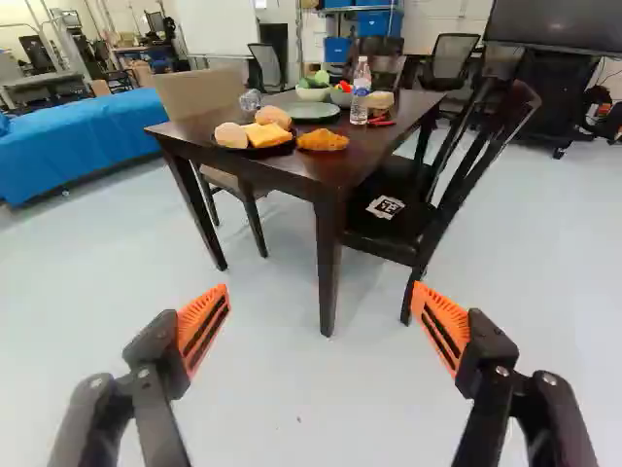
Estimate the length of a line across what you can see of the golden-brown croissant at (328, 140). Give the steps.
True size ≈ 14.4 cm
Opposite edges: (296, 140), (349, 140)
Size in the image = 349 - 296 = 53 px
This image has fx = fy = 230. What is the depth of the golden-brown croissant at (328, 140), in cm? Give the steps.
Depth = focal length * true size / size in the image = 230 * 14.4 / 53 = 62.5 cm
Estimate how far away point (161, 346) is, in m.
0.11
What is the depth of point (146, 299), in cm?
110.1
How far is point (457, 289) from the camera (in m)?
1.13
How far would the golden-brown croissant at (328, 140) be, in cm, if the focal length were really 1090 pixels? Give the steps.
Depth = focal length * true size / size in the image = 1090 * 14.4 / 53 = 296.2 cm
